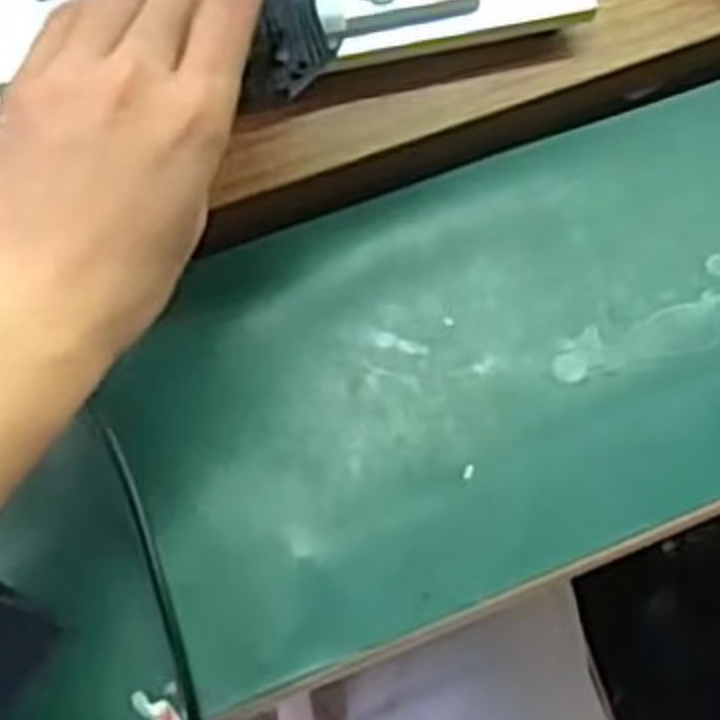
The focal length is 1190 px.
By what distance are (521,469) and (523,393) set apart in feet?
0.10

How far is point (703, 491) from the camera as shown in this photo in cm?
48.1

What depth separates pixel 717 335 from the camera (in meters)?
0.50

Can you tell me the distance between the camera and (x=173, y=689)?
0.44 meters

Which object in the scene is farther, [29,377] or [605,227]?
[605,227]

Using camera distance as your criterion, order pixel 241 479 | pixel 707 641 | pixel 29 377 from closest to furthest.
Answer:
1. pixel 29 377
2. pixel 241 479
3. pixel 707 641

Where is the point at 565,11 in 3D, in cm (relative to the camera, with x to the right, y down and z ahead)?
(8.8, -15.0, 50.2)

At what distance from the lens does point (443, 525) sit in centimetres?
46.6

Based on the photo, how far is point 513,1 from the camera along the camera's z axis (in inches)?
19.64

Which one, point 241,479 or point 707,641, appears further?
point 707,641

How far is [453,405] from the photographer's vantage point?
48.5 centimetres

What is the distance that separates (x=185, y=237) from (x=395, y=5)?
15.9 cm

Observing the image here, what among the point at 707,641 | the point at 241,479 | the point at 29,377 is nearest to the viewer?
the point at 29,377

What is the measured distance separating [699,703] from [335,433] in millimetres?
466

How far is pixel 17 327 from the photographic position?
0.36 meters

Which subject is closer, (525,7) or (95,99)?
(95,99)

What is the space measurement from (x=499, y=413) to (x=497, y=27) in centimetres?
16.3

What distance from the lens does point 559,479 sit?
47.6 cm

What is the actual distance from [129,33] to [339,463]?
0.609 feet

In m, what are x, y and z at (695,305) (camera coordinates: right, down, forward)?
(0.141, -0.024, 0.504)

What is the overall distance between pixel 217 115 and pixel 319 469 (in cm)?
15.4

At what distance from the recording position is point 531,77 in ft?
1.70

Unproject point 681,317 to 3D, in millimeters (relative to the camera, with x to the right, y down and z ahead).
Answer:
(135, -19, 502)
